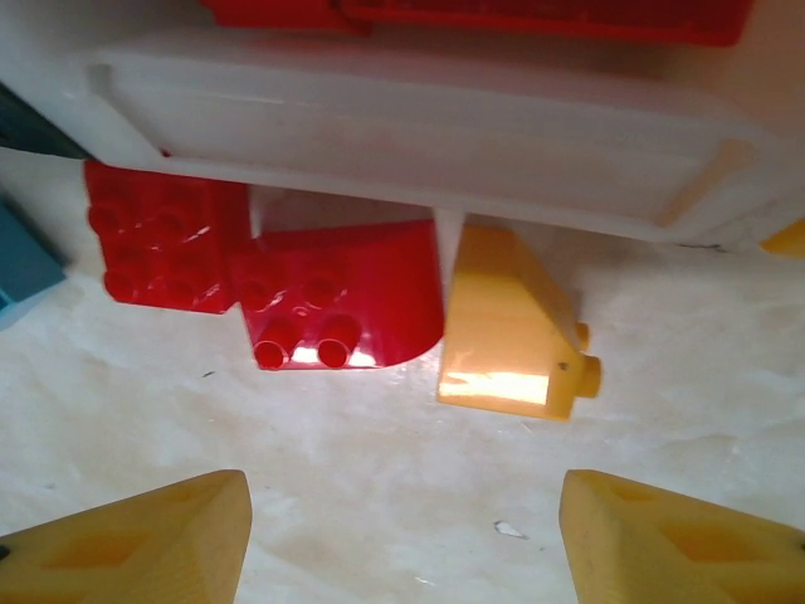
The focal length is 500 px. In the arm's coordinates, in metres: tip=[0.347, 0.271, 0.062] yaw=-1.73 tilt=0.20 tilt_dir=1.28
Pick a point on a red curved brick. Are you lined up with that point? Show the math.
Red curved brick: pixel (340, 308)
Where the gripper would land: (441, 358)
Offset right in the picture ≈ -0.022 m
Offset up in the picture ≈ 0.022 m
Picture right, in the arm's axes = (cos(yaw), sin(yaw)) = (cos(-1.73), sin(-1.73)) = (-0.159, -0.987)
Picture up, in the arm's axes = (-sin(yaw), cos(yaw)) = (0.987, -0.159)
Move = offset right × picture right + offset up × picture up = -0.022 × (-0.159, -0.987) + 0.022 × (0.987, -0.159) = (0.025, 0.018) m
Goal = tip + move = (0.347, 0.271) + (0.025, 0.018) = (0.372, 0.289) m
Distance to move = √(0.025² + 0.018²) = 0.031 m
Lined up (within 0.02 m)? 0.031 ≥ 0.02, so no
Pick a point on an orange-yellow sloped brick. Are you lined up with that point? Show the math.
Orange-yellow sloped brick: pixel (510, 321)
Where the gripper would land: (441, 358)
Offset right in the picture ≈ 0.017 m
Offset up in the picture ≈ 0.028 m
Picture right, in the arm's axes = (cos(yaw), sin(yaw)) = (cos(-1.73), sin(-1.73)) = (-0.159, -0.987)
Picture up, in the arm's axes = (-sin(yaw), cos(yaw)) = (0.987, -0.159)
Move = offset right × picture right + offset up × picture up = 0.017 × (-0.159, -0.987) + 0.028 × (0.987, -0.159) = (0.025, -0.021) m
Goal = tip + move = (0.347, 0.271) + (0.025, -0.021) = (0.372, 0.250) m
Distance to move = √(0.025² + (-0.021)²) = 0.033 m
Lined up (within 0.02 m)? 0.033 ≥ 0.02, so no
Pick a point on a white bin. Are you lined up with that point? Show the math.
White bin: pixel (415, 126)
Where the gripper would land: (441, 358)
Offset right in the picture ≈ 0.000 m
Offset up in the picture ≈ 0.065 m
Picture right, in the arm's axes = (cos(yaw), sin(yaw)) = (cos(-1.73), sin(-1.73)) = (-0.159, -0.987)
Picture up, in the arm's axes = (-sin(yaw), cos(yaw)) = (0.987, -0.159)
Move = offset right × picture right + offset up × picture up = 0.000 × (-0.159, -0.987) + 0.065 × (0.987, -0.159) = (0.064, -0.010) m
Goal = tip + move = (0.347, 0.271) + (0.064, -0.010) = (0.411, 0.261) m
Distance to move = √(0.064² + (-0.010)²) = 0.065 m
Lined up (within 0.02 m)? 0.065 ≥ 0.02, so no
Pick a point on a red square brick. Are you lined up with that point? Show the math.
Red square brick: pixel (164, 246)
Where the gripper would land: (441, 358)
Offset right in the picture ≈ -0.065 m
Offset up in the picture ≈ 0.036 m
Picture right, in the arm's axes = (cos(yaw), sin(yaw)) = (cos(-1.73), sin(-1.73)) = (-0.159, -0.987)
Picture up, in the arm's axes = (-sin(yaw), cos(yaw)) = (0.987, -0.159)
Move = offset right × picture right + offset up × picture up = -0.065 × (-0.159, -0.987) + 0.036 × (0.987, -0.159) = (0.046, 0.058) m
Goal = tip + move = (0.347, 0.271) + (0.046, 0.058) = (0.393, 0.329) m
Distance to move = √(0.046² + 0.058²) = 0.074 m
Lined up (within 0.02 m)? 0.074 ≥ 0.02, so no
